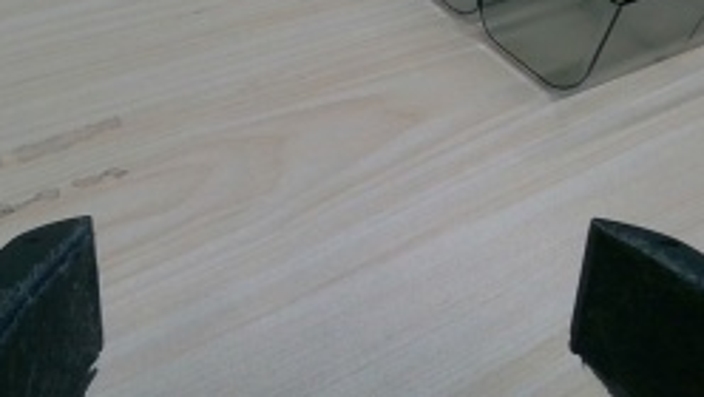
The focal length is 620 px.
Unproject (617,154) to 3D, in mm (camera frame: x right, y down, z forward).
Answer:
(98, -16, 243)

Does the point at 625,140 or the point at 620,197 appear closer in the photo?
the point at 620,197

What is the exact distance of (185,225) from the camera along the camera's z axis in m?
0.198

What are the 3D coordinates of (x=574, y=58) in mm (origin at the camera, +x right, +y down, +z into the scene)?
(87, -55, 255)

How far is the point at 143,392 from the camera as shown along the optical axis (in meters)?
0.159

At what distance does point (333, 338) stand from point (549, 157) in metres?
0.114

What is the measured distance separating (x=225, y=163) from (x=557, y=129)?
12.9 centimetres

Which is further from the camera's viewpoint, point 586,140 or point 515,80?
point 515,80

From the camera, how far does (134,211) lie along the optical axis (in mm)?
199

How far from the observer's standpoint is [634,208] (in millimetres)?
225

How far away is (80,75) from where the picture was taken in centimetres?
24.2

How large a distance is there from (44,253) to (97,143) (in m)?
0.152

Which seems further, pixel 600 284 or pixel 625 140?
pixel 625 140

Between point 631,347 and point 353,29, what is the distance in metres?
0.217

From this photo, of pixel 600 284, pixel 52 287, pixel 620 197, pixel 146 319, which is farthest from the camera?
pixel 620 197

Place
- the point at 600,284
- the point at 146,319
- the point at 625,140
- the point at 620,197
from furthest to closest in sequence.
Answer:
the point at 625,140 > the point at 620,197 > the point at 146,319 > the point at 600,284

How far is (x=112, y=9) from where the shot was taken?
0.274 m

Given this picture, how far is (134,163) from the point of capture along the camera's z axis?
21.4 cm

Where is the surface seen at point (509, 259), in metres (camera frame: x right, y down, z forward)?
(0.050, 0.020, 0.203)

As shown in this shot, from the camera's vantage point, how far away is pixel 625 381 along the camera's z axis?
9.2 centimetres

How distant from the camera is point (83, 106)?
0.230 metres

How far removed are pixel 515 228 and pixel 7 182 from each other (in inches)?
6.88
